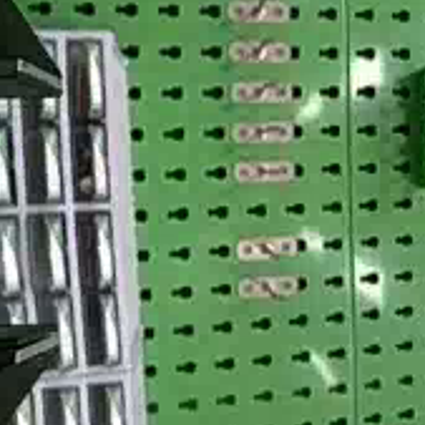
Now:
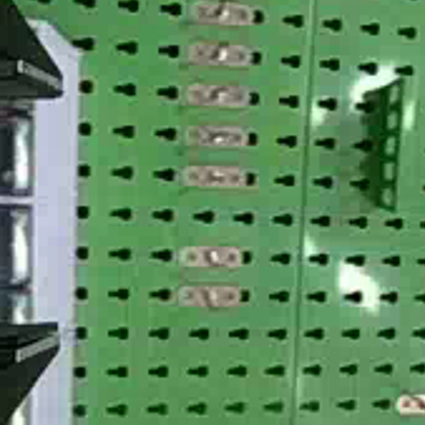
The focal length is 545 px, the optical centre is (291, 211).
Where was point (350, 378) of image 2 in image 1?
[407, 354]
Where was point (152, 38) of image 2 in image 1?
[194, 42]
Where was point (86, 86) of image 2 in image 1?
[135, 93]
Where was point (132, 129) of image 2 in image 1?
[181, 131]
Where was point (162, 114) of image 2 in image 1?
[209, 114]
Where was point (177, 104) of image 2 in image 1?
[223, 104]
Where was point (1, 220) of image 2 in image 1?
[83, 227]
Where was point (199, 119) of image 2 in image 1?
[245, 117]
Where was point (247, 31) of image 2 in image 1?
[285, 27]
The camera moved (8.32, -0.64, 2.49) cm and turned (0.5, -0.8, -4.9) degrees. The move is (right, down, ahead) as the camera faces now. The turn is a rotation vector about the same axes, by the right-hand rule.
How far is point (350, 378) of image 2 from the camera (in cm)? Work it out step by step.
Match in image 1: (407, 354)
Lens distortion: small
Corrected for the turn = (407, 354) rotated by (-0.5, 0.8, 4.9) degrees = (402, 369)
Disparity in x = 402 − 350 = 52 px
Pixels from centre = 402 − 291 = 111 px
Depth = (focal length × move right − pixels from centre × move ahead) ÷ disparity = (545 × 8.32 − 111 × 2.49) ÷ 52 = (4534.4 − 276.39) ÷ 52 = 4258.01 ÷ 52 = 81.9 cm
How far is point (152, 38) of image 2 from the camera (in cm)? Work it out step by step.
Match in image 1: (194, 42)
Lens distortion: small
Corrected for the turn = (194, 42) rotated by (-0.5, 0.8, 4.9) degrees = (217, 40)
Disparity in x = 217 − 152 = 65 px
Pixels from centre = 217 − 291 = -74 px
Depth = (focal length × move right − pixels from centre × move ahead) ÷ disparity = (545 × 8.32 − (-74) × 2.49) ÷ 65 = (4534.4 − (-184.26)) ÷ 65 = 4718.66 ÷ 65 = 72.6 cm
